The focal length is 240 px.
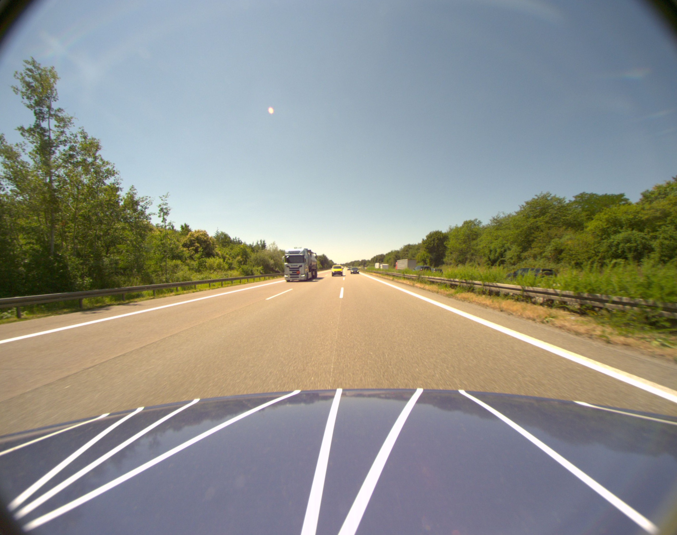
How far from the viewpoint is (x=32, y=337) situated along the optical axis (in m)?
6.35

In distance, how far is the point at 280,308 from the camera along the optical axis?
9817 mm

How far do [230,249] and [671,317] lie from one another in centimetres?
6351

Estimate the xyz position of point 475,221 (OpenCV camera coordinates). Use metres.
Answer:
(33.14, -11.86, 58.10)

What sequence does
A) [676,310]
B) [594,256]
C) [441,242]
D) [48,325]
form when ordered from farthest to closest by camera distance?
1. [441,242]
2. [594,256]
3. [48,325]
4. [676,310]

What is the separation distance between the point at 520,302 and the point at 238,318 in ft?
32.9

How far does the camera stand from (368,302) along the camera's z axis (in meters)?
10.9

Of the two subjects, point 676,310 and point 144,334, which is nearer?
point 676,310

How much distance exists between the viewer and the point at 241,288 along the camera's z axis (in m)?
20.3

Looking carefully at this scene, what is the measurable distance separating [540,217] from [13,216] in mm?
57374

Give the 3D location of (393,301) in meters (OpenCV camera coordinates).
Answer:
(2.46, 1.45, 10.88)

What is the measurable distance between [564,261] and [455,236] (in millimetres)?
30350

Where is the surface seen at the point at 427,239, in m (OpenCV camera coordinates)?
(27.73, -9.70, 75.40)

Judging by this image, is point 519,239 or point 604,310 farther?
point 519,239

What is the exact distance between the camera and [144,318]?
864 cm

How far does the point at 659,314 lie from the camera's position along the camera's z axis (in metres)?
4.75

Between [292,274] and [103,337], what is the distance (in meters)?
21.1

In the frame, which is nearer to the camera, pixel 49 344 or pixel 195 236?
pixel 49 344

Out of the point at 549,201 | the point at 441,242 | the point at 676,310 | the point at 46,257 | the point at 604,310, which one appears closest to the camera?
the point at 676,310

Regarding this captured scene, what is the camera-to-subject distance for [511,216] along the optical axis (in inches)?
1933

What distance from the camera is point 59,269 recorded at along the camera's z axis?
1242cm

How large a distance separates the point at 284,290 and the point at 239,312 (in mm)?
8161

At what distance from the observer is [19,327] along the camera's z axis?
7527 mm
